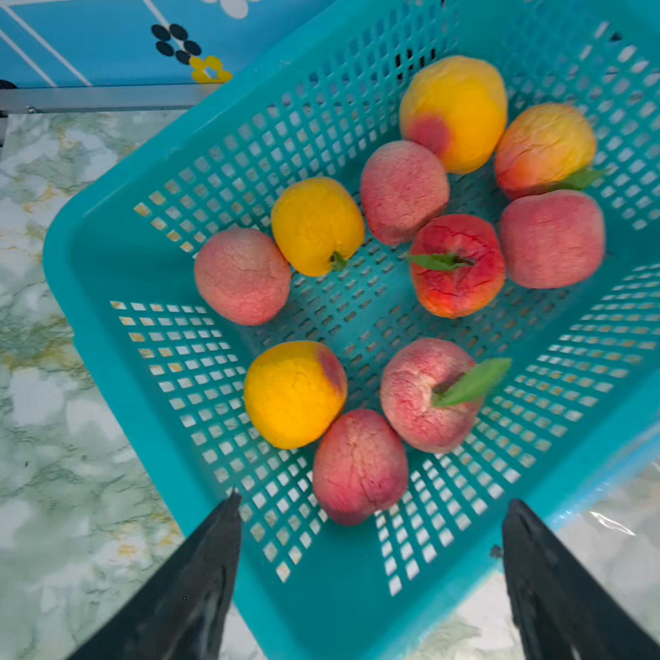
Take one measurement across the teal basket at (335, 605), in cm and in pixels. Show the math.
Real size: about 27.6 cm
Edges: (274, 46), (597, 472)
Size in the image = sqrt((597 - 274)^2 + (472 - 46)^2) = 535 px
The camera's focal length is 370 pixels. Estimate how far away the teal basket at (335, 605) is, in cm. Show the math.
Depth = focal length * real size / size in the image = 370 * 27.6 / 535 = 19.1 cm
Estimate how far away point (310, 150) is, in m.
0.286
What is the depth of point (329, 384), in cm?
23.0
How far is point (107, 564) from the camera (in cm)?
26.4
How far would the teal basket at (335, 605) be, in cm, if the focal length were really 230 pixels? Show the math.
Depth = focal length * real size / size in the image = 230 * 27.6 / 535 = 11.9 cm
